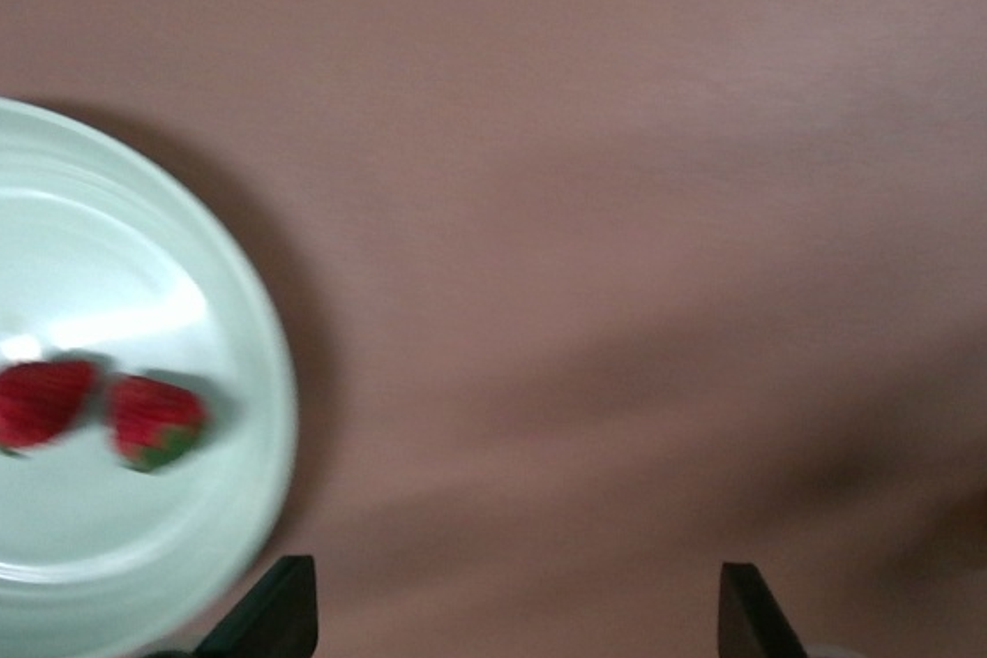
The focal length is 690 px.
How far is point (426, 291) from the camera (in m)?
0.259
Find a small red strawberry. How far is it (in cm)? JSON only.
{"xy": [158, 420], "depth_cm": 23.0}
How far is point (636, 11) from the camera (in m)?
0.250
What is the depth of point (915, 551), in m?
0.299
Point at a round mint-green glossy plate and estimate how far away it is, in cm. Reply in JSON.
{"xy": [115, 270], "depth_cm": 24.2}
